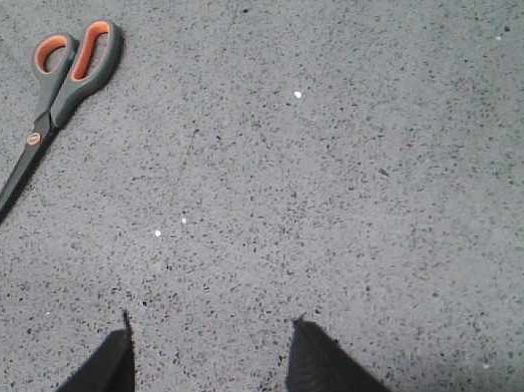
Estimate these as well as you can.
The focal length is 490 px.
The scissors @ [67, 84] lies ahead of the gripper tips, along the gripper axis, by 29.4 cm.
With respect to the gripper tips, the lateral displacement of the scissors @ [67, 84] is 10.9 cm left.
